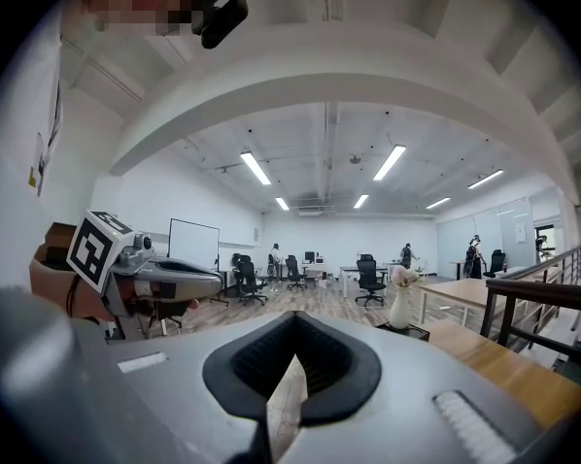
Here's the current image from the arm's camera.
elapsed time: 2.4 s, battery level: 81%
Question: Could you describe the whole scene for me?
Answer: This is a wide fisheye view of a bright, white-walled room with a wood-look floor, desks, black office chairs and long ceiling lights. A grey gripper with dark jaws fills the foreground, and another device carrying a black-and-white marker is on the left. A white vase with flowers stands near a wooden surface and a dark railing on the right.

Question: How far back is the spot at 169,237 relative to the box at pixel 402,330, as seen by the camera (meters)?
Answer: 1.58

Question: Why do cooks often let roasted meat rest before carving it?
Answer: Resting helps the meat hold on to more of its juices when it is cut.

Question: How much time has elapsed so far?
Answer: The elapsed time is 2.4 s.

Question: For this image, determine the depth of the spot at 423,233. I need it in meters.
Answer: 4.97

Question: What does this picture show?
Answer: It shows a spacious office-like room seen through a wide-angle camera just behind a grey gripper.

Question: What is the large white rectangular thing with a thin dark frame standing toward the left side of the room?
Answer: It looks like a whiteboard on a stand.

Question: the depth at the spot at 279,172 (meters)?
Answer: 4.03

Question: Let me know the depth of the spot at 324,202. I need it in meters.
Answer: 5.86

